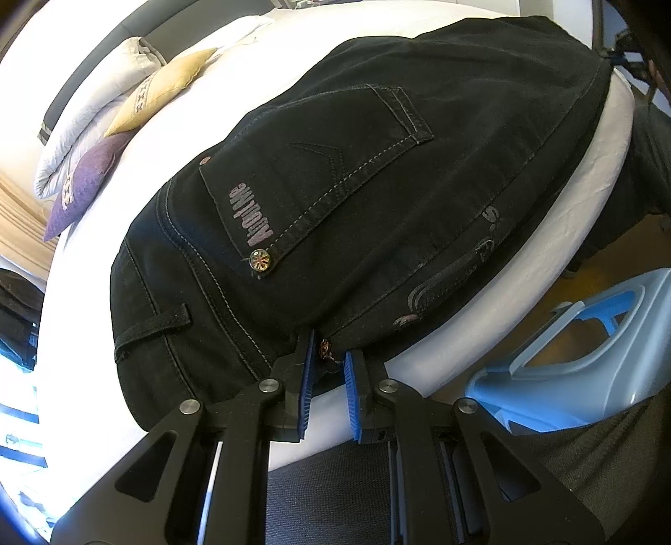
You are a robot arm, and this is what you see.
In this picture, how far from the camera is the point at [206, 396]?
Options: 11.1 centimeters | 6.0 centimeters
11.1 centimeters
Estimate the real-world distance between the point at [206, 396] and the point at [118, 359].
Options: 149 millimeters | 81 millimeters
81 millimeters
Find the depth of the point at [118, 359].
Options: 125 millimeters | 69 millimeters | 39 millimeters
125 millimeters
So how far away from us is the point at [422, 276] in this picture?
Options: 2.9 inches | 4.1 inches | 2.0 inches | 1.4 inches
4.1 inches
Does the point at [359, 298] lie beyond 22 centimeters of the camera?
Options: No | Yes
No
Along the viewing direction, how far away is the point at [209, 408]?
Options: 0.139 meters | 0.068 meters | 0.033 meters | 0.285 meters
0.068 meters
